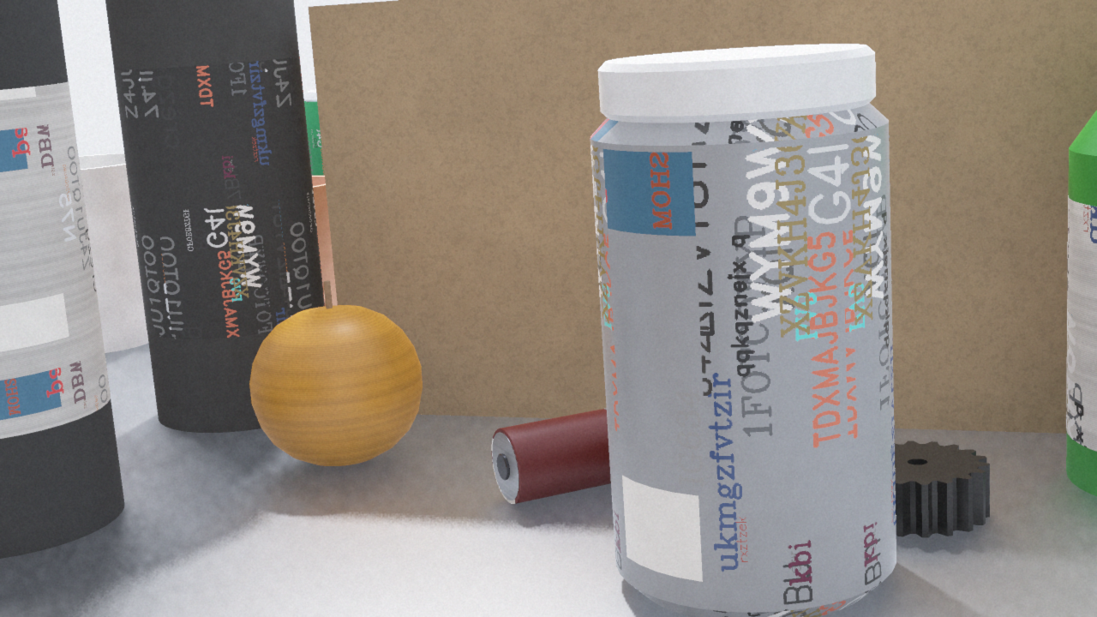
Depth-wise, the jar located at (747,327) or the battery located at (552,456): which comes first?
Answer: jar
If I'm looking through this camera, how far away is the gear located at (939,489), in cm? Leave out the unit.
Answer: 43.8
In this picture, how far from the camera is the spot at pixel (863,128), in cm? Leave out the unit.
Answer: 36.6
distance from camera to the spot at pixel (138,53), in cm? Leave out the unit.
Answer: 57.6
What's the distance from my viewpoint to the spot at pixel (956,6), in cm? Leave out the unit.
Answer: 50.8
Tell me the distance from the viewpoint to the spot at pixel (773,8). Give it in cm. Leave out the unit.
Answer: 52.8
